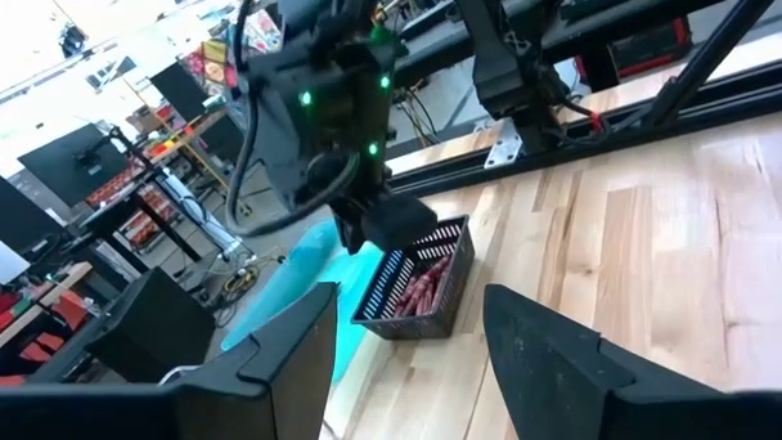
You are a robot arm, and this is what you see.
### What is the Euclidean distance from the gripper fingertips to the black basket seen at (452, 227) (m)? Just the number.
0.412

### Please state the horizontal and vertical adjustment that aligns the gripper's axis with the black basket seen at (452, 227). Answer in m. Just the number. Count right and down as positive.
[0.084, 0.117]

